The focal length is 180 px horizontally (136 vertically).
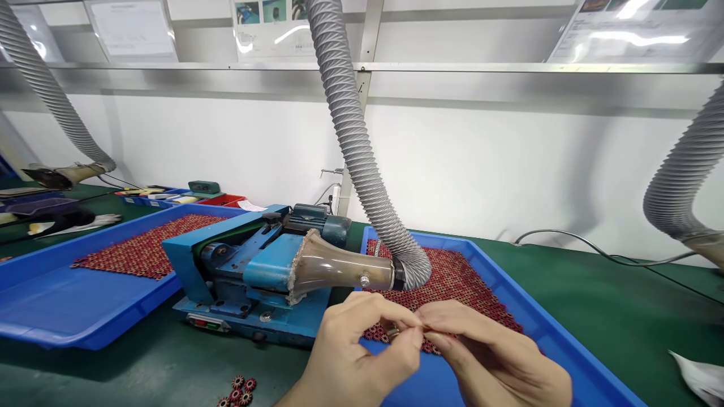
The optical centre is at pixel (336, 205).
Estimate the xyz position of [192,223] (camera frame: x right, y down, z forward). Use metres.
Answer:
(-0.592, 0.100, 0.728)

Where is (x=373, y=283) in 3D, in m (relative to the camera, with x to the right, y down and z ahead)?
(0.065, 0.178, 0.308)

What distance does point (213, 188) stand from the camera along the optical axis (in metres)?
0.97

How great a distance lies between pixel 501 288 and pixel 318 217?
531 mm

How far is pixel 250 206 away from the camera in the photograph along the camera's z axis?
507mm

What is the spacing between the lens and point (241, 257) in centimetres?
31.6

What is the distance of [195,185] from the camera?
954 millimetres

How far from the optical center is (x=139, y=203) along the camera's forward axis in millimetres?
880

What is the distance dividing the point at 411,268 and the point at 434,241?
39.8cm

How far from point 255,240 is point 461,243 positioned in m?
0.67

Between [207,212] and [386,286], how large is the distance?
2.716 feet

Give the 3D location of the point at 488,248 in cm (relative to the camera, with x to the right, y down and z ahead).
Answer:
(70.5, 26.2, 81.9)

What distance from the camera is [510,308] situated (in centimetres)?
40.7

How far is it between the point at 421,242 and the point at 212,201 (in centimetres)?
101.9

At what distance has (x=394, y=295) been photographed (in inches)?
17.02

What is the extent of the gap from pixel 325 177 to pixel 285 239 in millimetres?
505

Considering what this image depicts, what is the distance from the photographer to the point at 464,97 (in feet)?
2.01

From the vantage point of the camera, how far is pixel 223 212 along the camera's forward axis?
0.77 metres
